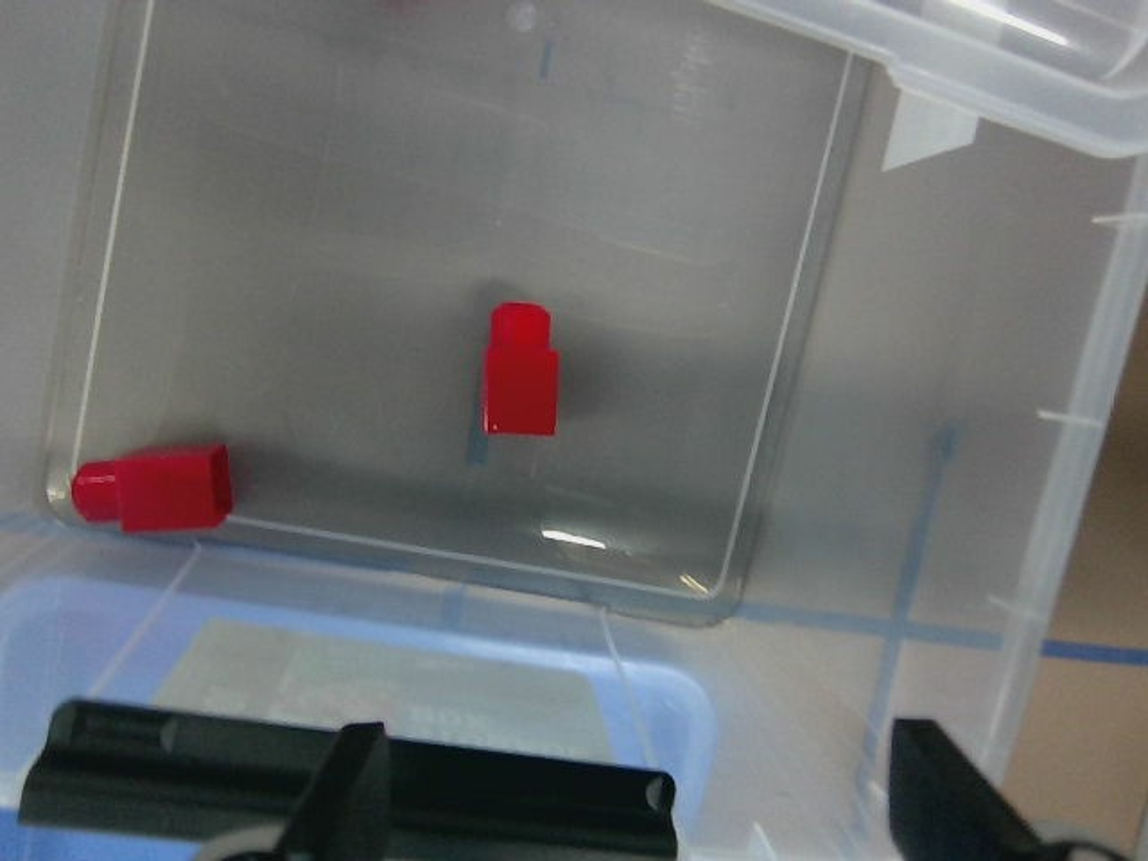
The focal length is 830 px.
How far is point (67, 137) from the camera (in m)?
0.35
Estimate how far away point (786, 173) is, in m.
0.40
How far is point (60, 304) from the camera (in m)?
0.36
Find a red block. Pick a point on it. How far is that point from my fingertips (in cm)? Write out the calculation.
Where the fingertips would meet: at (642, 732), depth ≈ 16.0 cm
Red block: at (165, 488), depth ≈ 34.2 cm
Forward = object depth − fingertip depth = 34.2 − 16.0 = 18.2 cm
Right of the fingertips ≈ -18.3 cm
Down from the fingertips ≈ -3.4 cm
Total distance = √(forward² + right² + down²) = √(18.2² + (-18.3)² + (-3.4)²) = 26.0 cm
